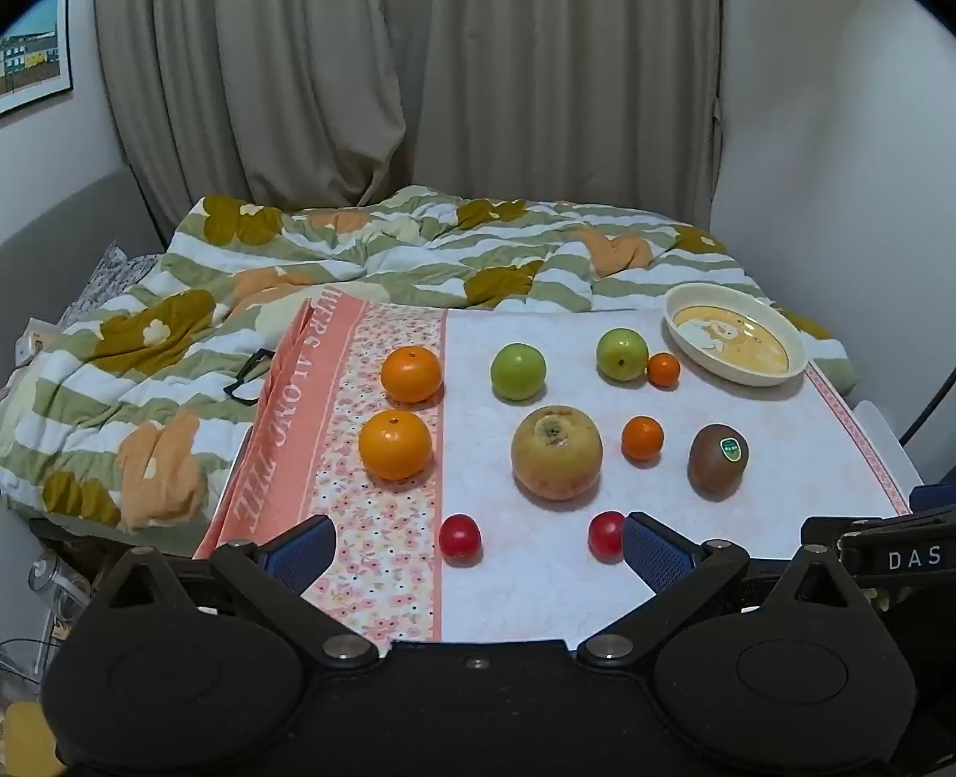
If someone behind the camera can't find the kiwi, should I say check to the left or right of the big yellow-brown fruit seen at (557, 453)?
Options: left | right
right
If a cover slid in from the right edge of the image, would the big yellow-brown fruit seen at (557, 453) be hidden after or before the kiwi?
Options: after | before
after
